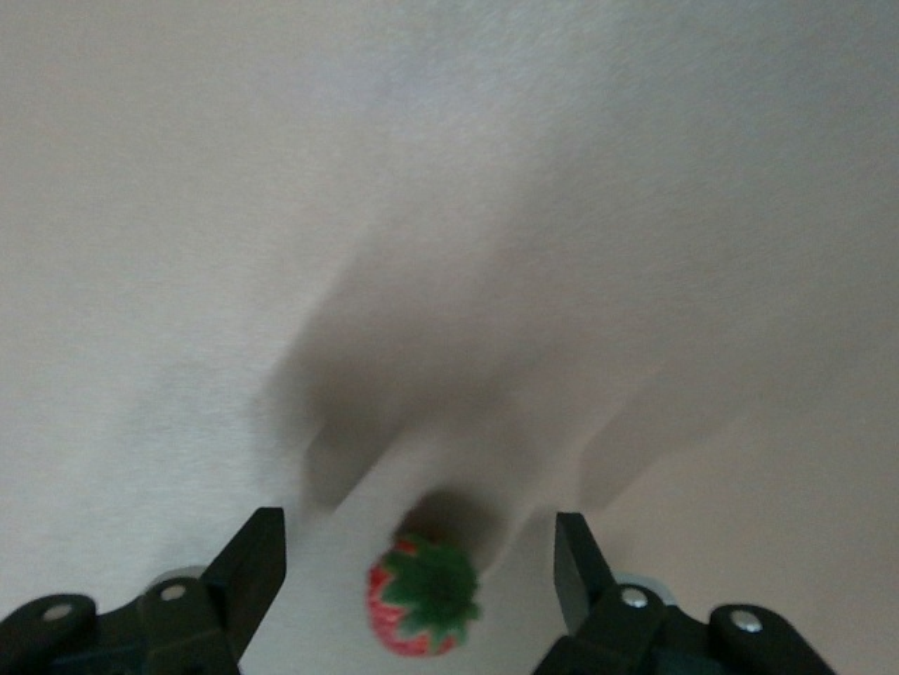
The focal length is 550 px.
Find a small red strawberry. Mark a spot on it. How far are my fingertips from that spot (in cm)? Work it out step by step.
Where the fingertips would meet: pixel (419, 549), depth ≈ 16.4 cm
Small red strawberry: pixel (423, 582), depth ≈ 14.9 cm
Ahead = object depth - fingertip depth = 14.9 - 16.4 = -1.5 cm
Right of the fingertips ≈ 0.2 cm
Down from the fingertips ≈ 0.3 cm
Straight-line distance = sqrt(ahead^2 + right^2 + down^2) = sqrt((-1.5)^2 + 0.2^2 + 0.3^2) = 1.5 cm
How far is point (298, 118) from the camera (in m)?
0.14
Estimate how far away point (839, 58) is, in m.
0.14
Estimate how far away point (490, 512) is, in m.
0.17
